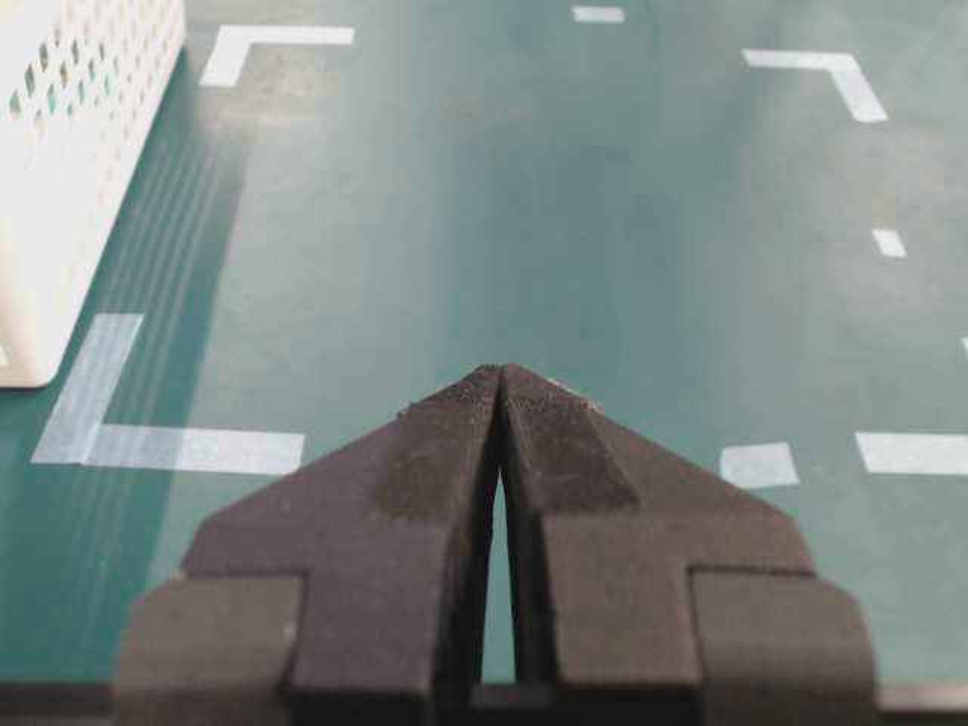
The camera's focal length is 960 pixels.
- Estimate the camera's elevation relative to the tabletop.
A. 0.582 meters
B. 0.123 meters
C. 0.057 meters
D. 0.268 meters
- D. 0.268 meters
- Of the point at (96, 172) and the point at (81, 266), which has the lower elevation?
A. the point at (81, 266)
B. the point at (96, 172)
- A. the point at (81, 266)
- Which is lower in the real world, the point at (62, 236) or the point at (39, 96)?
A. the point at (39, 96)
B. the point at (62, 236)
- B. the point at (62, 236)
